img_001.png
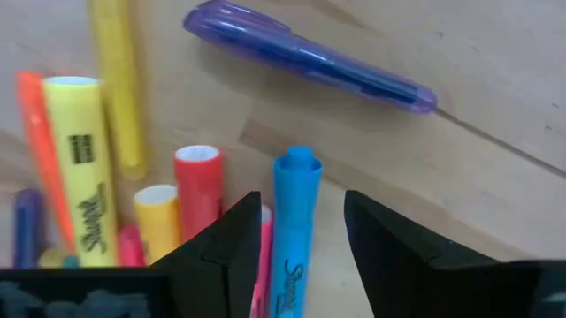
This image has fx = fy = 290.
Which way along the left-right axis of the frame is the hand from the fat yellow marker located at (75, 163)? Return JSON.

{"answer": "right"}

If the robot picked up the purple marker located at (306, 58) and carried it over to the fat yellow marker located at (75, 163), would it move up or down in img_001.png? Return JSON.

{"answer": "down"}

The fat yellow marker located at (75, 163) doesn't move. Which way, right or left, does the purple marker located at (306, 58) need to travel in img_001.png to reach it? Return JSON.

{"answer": "left"}

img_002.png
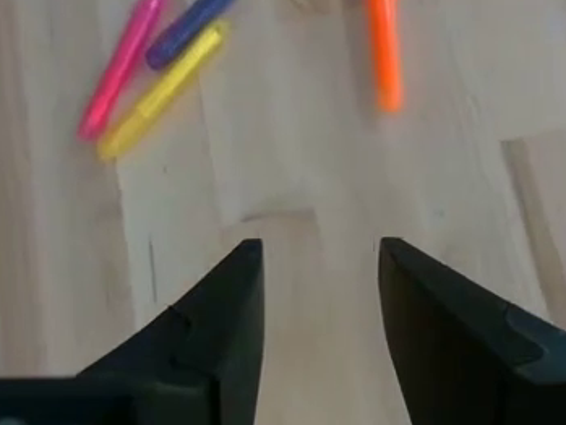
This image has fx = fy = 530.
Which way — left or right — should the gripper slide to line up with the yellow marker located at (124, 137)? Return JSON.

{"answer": "left"}

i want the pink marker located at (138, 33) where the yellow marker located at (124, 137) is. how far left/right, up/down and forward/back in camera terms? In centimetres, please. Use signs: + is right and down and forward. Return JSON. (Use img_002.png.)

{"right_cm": -0.5, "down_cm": 5.3, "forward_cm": -0.8}

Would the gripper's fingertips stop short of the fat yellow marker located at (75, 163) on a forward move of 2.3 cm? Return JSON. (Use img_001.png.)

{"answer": false}

